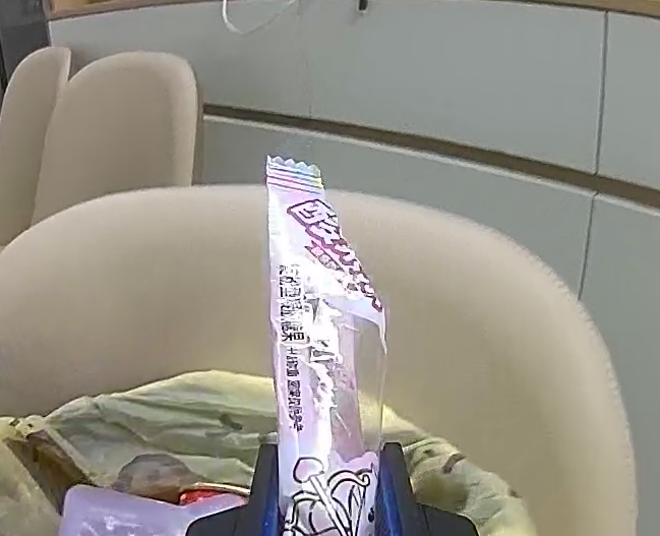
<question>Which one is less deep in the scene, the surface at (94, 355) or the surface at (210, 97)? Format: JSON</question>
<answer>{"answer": "surface at (94, 355)"}</answer>
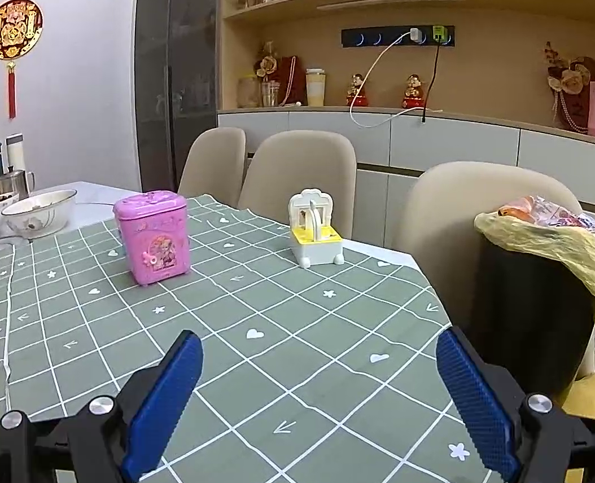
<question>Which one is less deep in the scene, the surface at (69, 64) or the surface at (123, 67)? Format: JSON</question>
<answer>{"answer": "surface at (69, 64)"}</answer>
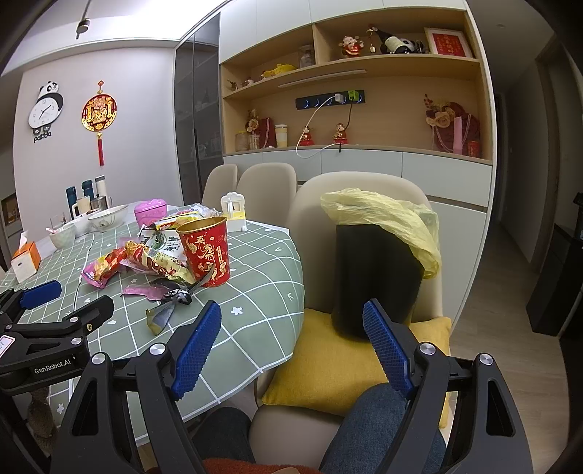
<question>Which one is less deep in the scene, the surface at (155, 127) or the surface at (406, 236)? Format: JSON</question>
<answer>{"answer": "surface at (406, 236)"}</answer>
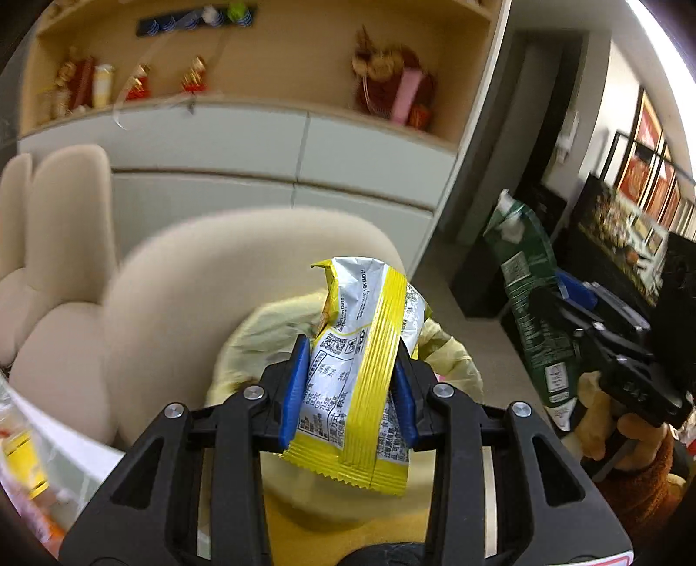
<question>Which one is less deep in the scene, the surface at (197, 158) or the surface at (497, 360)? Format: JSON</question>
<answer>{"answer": "surface at (197, 158)"}</answer>
